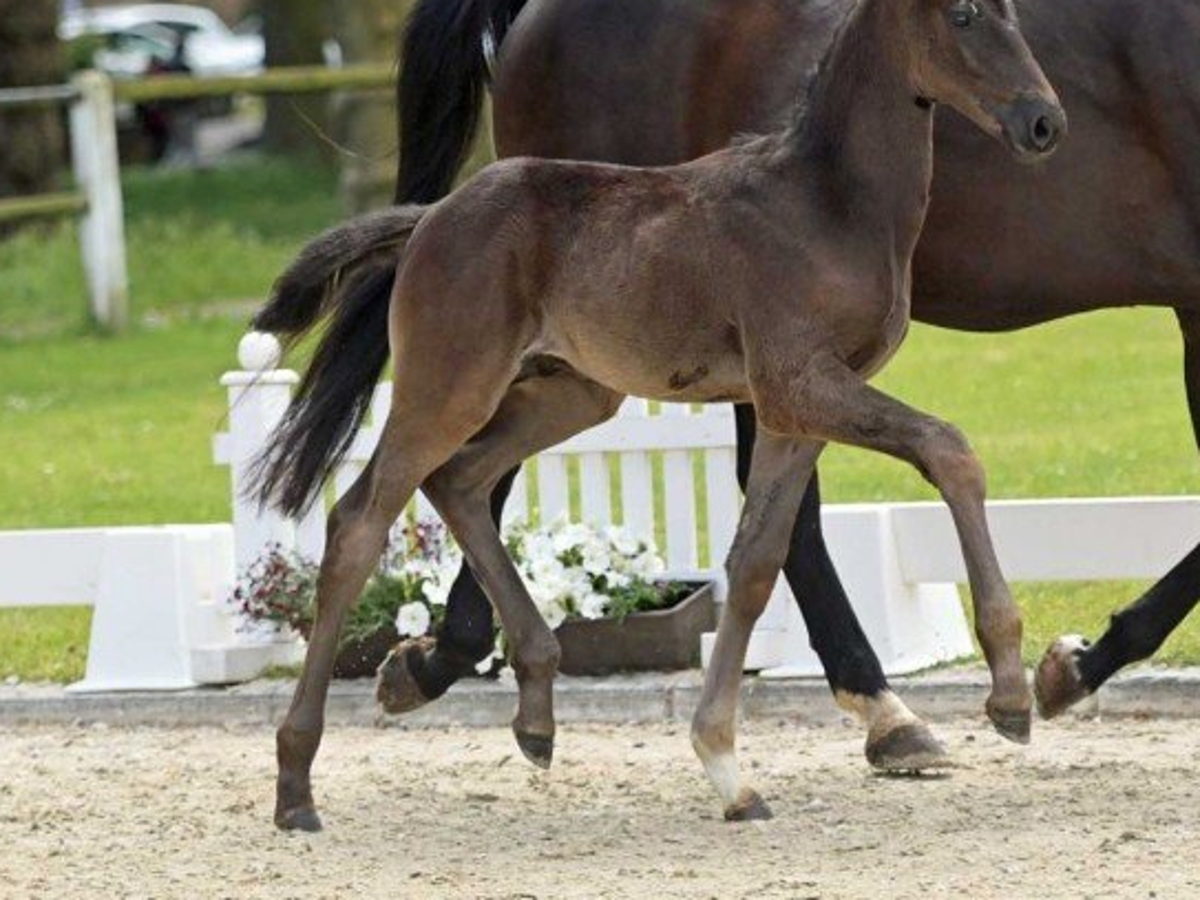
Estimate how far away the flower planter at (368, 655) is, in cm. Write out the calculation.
Edges: (385, 624), (345, 680)
Physical size ~ 18.0 cm
Size in the image = sqrt((385 - 345)**2 + (680 - 624)**2) = 69 px
Focal length ~ 5790 px
Depth = focal length * physical size / size in the image = 5790 * 18.0 / 69 = 1510.4 cm
